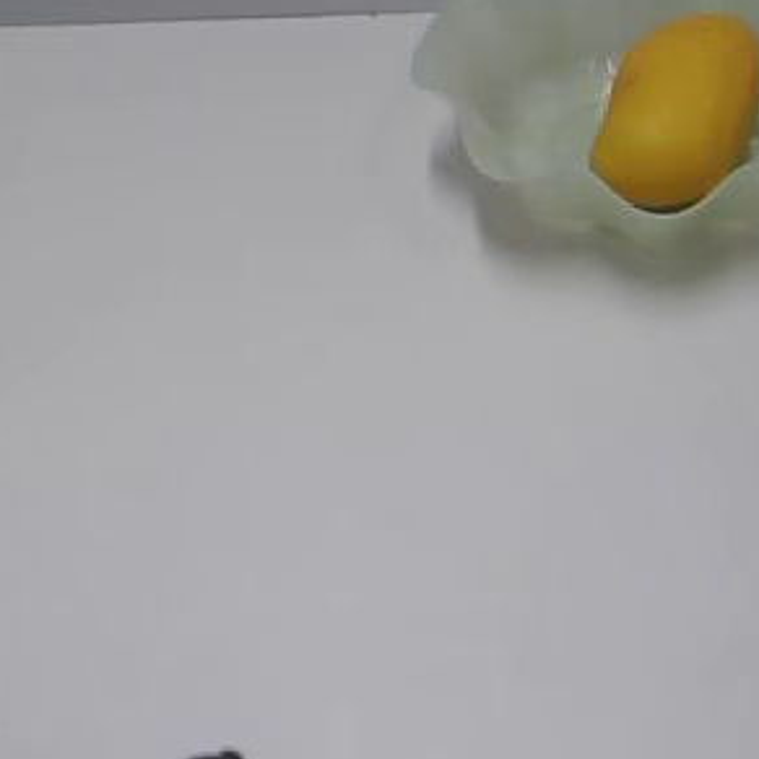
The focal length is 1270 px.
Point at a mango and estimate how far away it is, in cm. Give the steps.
Position in the image: (687, 89)
Edge pixels: (612, 87), (753, 132)
Span in the image = sqrt((753 - 612)^2 + (132 - 87)^2) = 148 px
Physical span ≈ 6.5 cm
Distance = focal length * physical span / span in the image = 1270 * 6.5 / 148 = 55.8 cm
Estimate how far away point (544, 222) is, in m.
0.566
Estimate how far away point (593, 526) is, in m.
0.453
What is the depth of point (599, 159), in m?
0.549
